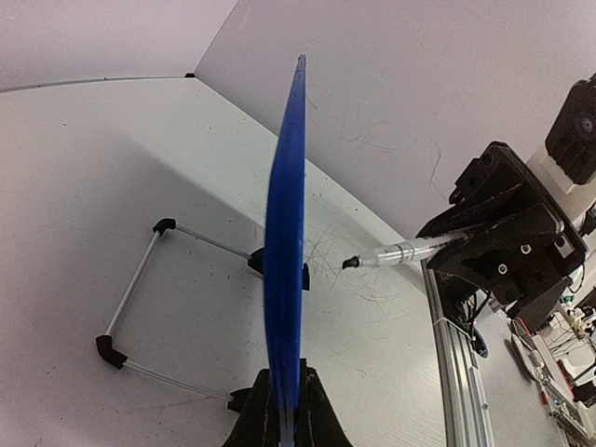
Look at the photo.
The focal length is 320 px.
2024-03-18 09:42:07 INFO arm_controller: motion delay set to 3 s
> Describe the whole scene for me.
A long blue object stands upright in the middle of the view, with black gripper parts at its base. Behind it, a frame of thin rods with black corners lies on a pale surface that has some thin, scribbly lines on it. On the right, a black mechanical arm holds a white pen-like object with a black tip, and there is clutter in the far lower right.
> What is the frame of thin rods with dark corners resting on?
A pale, flat surface
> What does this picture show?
It shows a long blue object in front of a pale surface with a rod frame on it, while a black mechanical arm on the right holds a white pen-like object.
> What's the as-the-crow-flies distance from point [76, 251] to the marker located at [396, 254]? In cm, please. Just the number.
23.5
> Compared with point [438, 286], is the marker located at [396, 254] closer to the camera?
yep
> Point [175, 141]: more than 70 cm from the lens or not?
nope
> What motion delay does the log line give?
3 s
